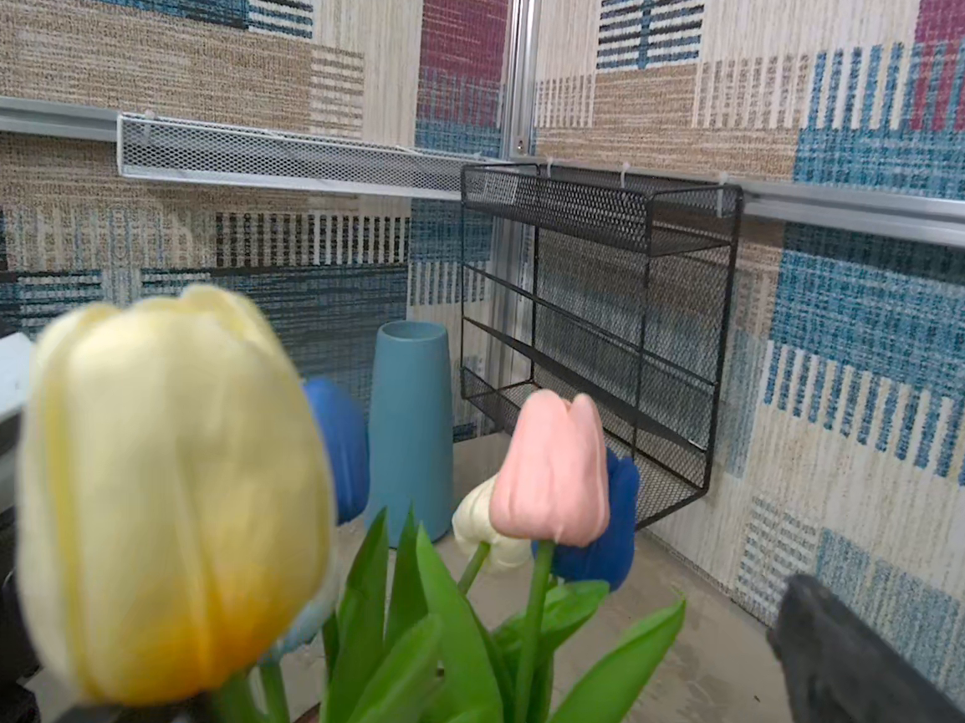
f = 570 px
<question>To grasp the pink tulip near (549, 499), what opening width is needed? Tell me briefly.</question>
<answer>roughly 30 mm</answer>
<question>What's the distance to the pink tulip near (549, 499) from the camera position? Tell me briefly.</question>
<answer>The pink tulip near (549, 499) sits about 157 mm away.</answer>
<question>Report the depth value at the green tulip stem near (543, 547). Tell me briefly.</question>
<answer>Estimated at 165 mm.</answer>
